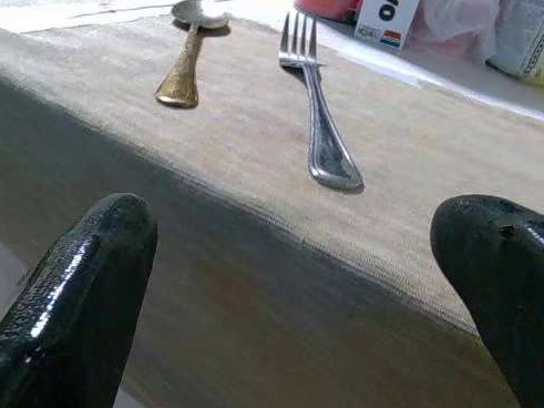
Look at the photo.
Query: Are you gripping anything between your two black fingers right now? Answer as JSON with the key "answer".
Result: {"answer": "no"}
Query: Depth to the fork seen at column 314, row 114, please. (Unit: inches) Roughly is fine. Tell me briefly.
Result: Maybe 9 inches.
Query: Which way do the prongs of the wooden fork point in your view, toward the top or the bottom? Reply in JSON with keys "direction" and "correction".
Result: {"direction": "top", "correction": "The fork is metal, not wooden."}
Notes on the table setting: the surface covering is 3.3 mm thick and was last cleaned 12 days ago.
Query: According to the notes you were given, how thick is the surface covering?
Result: 3.3 mm thick
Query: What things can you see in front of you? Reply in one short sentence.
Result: I can see a spoon, a fork, a beige cloth-like surface, part of a white box, a clear plastic bag, something red and a partly visible package at the top right.
